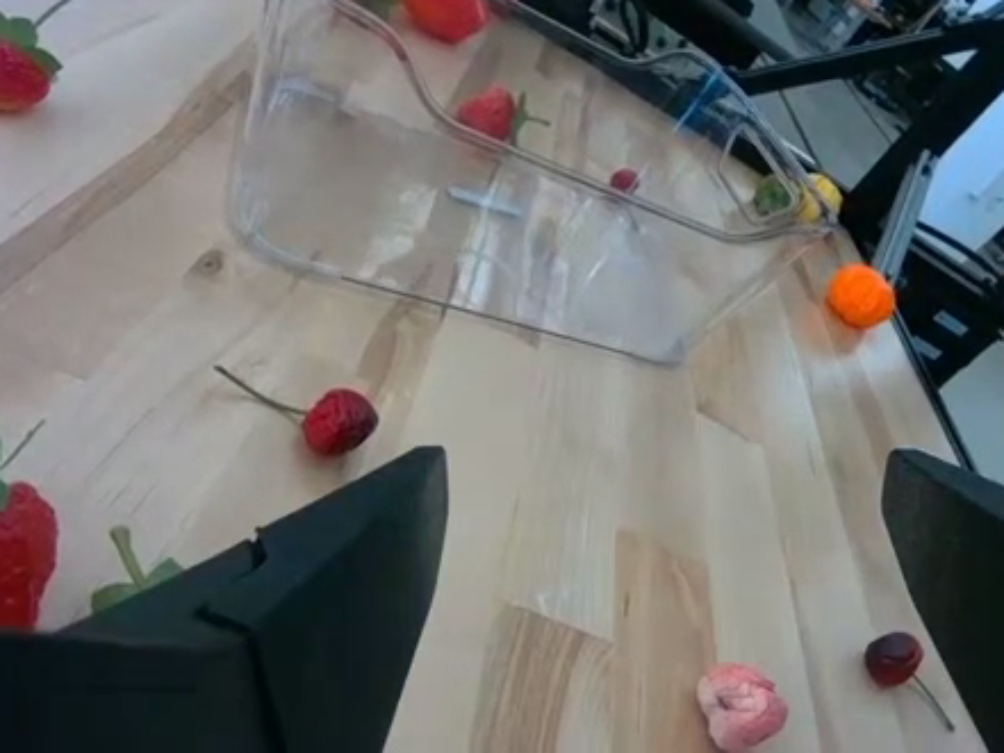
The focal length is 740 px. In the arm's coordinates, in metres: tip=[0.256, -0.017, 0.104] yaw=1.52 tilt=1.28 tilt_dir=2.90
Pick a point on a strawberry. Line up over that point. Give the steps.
Strawberry: at (1, 67)
Going straight down, the gripper lands at: (406, 735)
Gap right in the picture ≈ -0.165 m
Gap up in the picture ≈ 0.144 m
Picture right, in the arm's axes = (cos(yaw), sin(yaw)) = (cos(1.52), sin(1.52)) = (0.051, 0.999)
Picture up, in the arm's axes = (-sin(yaw), cos(yaw)) = (-0.999, 0.051)
Move = gap right × picture right + gap up × picture up = -0.165 × (0.051, 0.999) + 0.144 × (-0.999, 0.051) = (-0.152, -0.157) m
Goal = tip + move = (0.256, -0.017) + (-0.152, -0.157) = (0.104, -0.174) m
Length of the move = √((-0.152)² + (-0.157)²) = 0.219 m
Already lined up (within 0.02 m)? 0.219 ≥ 0.02, so no
